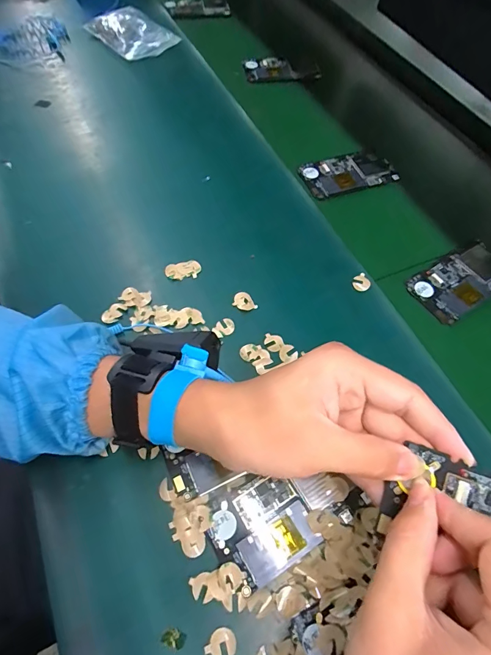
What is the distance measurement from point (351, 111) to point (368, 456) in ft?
2.670

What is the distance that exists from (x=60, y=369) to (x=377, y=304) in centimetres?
28.8

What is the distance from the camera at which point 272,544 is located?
0.270 metres

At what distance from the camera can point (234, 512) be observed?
0.283 metres

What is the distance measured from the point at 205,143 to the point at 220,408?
0.406 m

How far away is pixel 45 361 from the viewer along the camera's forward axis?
0.831 ft

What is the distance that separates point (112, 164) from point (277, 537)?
0.468 metres

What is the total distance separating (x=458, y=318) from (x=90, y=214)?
42.8cm

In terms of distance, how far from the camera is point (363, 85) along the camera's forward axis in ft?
2.486

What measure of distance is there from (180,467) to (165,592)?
0.083 m

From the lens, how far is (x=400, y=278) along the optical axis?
41.3cm

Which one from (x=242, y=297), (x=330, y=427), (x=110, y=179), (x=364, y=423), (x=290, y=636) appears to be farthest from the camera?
(x=110, y=179)

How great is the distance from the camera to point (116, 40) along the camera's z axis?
0.600 m

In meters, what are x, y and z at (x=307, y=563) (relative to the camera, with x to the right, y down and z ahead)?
(0.045, 0.170, 0.269)

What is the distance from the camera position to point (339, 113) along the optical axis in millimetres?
817

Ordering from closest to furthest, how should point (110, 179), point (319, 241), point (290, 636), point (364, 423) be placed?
point (364, 423) → point (290, 636) → point (319, 241) → point (110, 179)

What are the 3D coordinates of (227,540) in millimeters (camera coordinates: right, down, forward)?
(-13, 157, 275)

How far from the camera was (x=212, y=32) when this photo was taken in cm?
70.4

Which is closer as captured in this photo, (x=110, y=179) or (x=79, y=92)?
(x=110, y=179)

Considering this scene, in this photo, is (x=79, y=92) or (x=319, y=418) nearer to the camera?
(x=319, y=418)

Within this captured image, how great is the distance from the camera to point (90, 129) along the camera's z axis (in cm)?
50.9

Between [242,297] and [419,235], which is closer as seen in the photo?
[242,297]

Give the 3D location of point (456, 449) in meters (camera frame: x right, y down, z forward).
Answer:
(0.117, 0.068, 0.207)
